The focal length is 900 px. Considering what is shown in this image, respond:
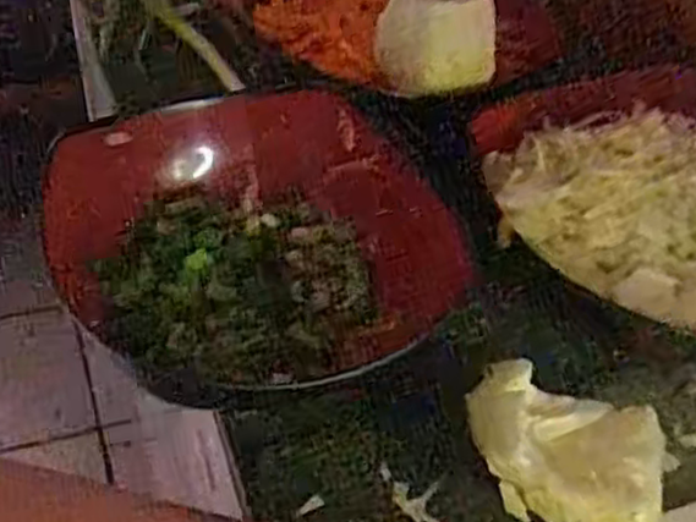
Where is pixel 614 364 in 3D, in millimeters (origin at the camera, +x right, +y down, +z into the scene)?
(126, 49, 446)

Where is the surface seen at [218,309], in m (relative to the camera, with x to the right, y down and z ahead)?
(-0.062, 0.023, 0.424)

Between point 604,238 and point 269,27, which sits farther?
point 269,27

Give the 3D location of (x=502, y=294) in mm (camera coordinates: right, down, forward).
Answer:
(71, 15, 430)

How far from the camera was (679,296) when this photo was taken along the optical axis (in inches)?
16.15

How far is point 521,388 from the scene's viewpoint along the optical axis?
0.370m

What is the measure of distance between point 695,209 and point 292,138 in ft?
0.635

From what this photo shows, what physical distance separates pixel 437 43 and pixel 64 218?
0.709 feet

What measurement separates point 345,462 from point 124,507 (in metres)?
0.164

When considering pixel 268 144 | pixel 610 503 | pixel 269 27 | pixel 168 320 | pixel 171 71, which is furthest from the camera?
pixel 171 71

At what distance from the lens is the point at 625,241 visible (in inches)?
17.09

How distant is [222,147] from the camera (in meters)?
0.449

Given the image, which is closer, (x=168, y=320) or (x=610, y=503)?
(x=610, y=503)

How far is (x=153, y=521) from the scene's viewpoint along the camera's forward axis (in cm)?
30.0

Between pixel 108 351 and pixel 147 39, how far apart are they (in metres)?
0.271

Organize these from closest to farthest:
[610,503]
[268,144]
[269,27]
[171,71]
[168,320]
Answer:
[610,503]
[168,320]
[268,144]
[269,27]
[171,71]

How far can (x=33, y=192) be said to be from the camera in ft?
1.327

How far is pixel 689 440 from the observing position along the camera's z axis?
42.0cm

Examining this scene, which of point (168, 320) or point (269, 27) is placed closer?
point (168, 320)

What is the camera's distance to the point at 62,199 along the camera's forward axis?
43.0 centimetres

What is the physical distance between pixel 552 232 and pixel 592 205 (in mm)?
22

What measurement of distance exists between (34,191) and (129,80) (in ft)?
0.779

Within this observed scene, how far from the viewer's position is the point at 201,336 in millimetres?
422
